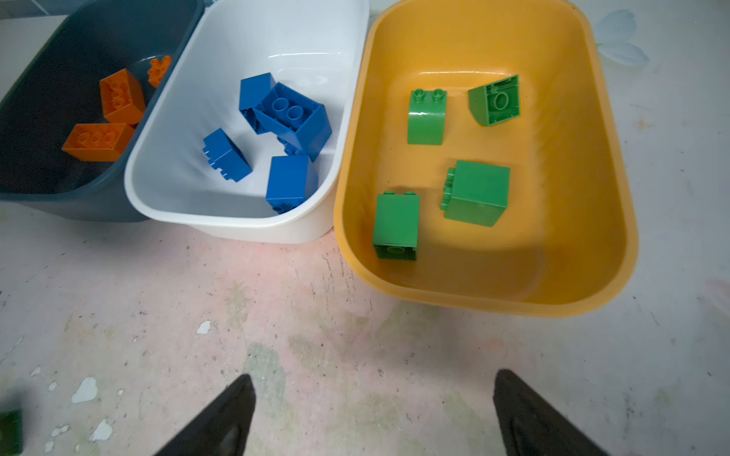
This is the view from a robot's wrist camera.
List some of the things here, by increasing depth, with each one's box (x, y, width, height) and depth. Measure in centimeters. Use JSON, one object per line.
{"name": "green toy block", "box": [373, 192, 47, 68], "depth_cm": 18.2}
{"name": "green toy block", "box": [441, 160, 69, 67], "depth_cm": 18.5}
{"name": "yellow plastic bin", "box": [335, 0, 303, 317], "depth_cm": 18.6}
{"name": "blue toy block", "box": [254, 83, 78, 79], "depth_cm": 20.7}
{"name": "blue toy block", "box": [266, 155, 52, 59], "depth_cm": 20.8}
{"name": "green toy block", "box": [408, 89, 39, 56], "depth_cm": 22.4}
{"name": "blue toy block", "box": [203, 128, 49, 54], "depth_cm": 22.7}
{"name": "green toy block", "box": [468, 75, 52, 51], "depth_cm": 23.5}
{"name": "blue toy block", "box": [239, 73, 37, 62], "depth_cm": 25.0}
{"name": "orange toy block", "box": [62, 123, 73, 39], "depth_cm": 26.4}
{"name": "orange toy block", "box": [100, 69, 45, 56], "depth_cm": 28.2}
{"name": "white plastic bin", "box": [124, 0, 245, 244], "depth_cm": 29.5}
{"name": "orange toy block", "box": [148, 55, 23, 33], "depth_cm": 31.4}

